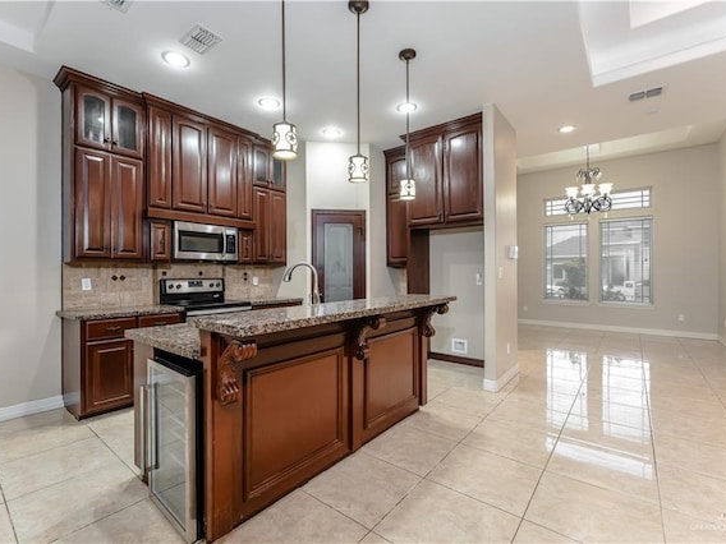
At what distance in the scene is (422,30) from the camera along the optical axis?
257 cm

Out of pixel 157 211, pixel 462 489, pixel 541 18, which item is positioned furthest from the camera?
pixel 157 211

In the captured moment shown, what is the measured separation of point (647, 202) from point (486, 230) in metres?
5.26

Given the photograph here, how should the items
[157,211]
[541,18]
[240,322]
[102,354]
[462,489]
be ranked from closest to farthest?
[240,322]
[462,489]
[541,18]
[102,354]
[157,211]

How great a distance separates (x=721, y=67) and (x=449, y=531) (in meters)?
4.11

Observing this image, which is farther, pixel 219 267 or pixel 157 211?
pixel 219 267

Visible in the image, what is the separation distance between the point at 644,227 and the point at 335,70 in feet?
22.9

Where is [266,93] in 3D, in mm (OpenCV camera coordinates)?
(-940, -1730, 3476)

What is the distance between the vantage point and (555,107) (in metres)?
3.83

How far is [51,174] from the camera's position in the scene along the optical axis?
319cm

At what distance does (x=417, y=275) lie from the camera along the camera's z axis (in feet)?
16.2

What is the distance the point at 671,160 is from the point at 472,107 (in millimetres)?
5324

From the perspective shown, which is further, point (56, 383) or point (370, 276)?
point (370, 276)

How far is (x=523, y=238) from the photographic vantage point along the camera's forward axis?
27.4ft

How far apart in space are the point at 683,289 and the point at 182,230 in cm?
824

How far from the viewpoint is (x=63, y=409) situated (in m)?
3.19

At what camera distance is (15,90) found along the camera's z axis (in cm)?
301

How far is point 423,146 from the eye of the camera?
4396mm

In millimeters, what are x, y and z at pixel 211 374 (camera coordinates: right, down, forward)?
(-673, 457, 1582)

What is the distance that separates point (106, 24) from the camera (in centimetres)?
247

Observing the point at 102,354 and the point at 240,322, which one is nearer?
the point at 240,322

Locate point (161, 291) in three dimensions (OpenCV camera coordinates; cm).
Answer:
(-217, 21, 381)

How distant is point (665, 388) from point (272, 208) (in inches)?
189
